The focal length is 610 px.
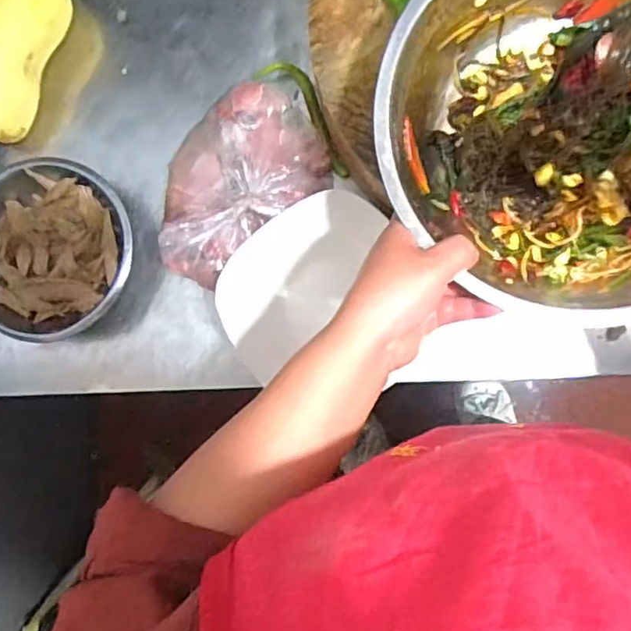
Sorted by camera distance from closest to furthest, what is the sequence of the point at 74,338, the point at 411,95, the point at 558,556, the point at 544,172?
the point at 558,556, the point at 544,172, the point at 411,95, the point at 74,338

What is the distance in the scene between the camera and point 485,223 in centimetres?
45.2

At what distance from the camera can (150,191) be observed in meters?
0.599

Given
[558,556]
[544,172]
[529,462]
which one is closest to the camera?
[558,556]

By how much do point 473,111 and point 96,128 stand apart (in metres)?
0.361

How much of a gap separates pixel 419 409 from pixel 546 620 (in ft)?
3.453

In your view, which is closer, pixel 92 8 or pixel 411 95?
pixel 411 95

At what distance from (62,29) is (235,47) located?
0.160 metres

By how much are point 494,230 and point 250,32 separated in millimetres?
321

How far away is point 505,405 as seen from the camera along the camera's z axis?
1196 millimetres

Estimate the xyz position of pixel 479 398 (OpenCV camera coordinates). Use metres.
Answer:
(0.326, 0.165, 1.195)

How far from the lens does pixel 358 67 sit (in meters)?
0.473

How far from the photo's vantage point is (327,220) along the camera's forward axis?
0.535 meters

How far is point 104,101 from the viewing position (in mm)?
600

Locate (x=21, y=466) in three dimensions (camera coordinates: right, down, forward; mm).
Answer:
(-518, 266, 1075)

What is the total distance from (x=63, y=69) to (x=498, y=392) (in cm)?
95.0

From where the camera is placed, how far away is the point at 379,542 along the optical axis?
23.8 cm

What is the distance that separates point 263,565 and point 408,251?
0.210 m

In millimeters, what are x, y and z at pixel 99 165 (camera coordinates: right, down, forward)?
(-208, -144, 592)

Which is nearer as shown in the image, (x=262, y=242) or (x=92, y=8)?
(x=262, y=242)

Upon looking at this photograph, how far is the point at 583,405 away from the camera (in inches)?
49.25

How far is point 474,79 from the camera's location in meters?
0.465

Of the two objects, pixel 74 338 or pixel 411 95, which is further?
pixel 74 338
